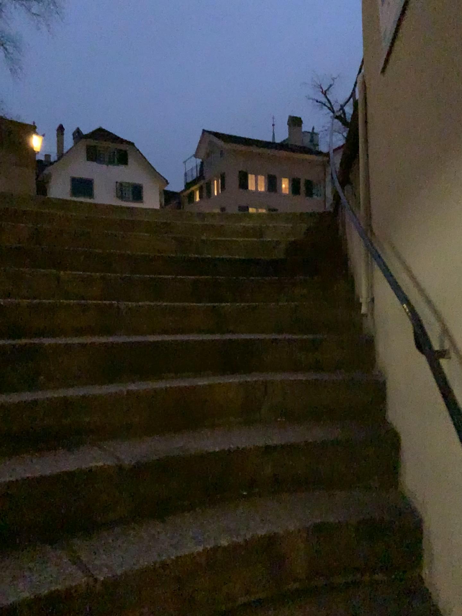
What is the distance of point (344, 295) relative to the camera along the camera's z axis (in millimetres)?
3027

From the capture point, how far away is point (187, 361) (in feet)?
7.63

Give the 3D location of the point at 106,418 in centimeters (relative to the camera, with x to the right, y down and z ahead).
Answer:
(-45, 43, 187)

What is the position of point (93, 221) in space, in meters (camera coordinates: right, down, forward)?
(-0.96, -0.56, 3.60)

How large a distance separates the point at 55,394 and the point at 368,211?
5.08 feet

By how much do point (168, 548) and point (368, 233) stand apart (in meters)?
1.62

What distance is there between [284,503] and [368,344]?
1116 millimetres

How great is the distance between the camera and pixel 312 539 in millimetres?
1498

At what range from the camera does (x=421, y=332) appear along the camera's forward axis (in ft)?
4.22

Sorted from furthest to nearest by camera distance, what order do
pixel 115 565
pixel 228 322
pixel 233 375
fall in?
1. pixel 228 322
2. pixel 233 375
3. pixel 115 565

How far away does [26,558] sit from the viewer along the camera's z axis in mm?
1238

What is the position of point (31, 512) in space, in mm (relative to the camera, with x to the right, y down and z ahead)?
(-543, 577, 1397)

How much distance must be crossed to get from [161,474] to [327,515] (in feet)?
1.74

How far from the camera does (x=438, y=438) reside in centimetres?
136

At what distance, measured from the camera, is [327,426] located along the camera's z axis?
1964 mm

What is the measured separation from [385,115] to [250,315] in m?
1.22

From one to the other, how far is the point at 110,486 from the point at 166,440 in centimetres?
26

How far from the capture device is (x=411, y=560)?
152cm

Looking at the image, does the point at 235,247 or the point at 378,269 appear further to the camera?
the point at 235,247

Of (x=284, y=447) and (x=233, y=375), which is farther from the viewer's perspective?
(x=233, y=375)

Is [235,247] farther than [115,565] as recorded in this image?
Yes

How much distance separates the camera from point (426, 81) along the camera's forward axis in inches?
55.7

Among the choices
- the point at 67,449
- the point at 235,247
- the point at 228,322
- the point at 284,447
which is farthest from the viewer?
the point at 235,247
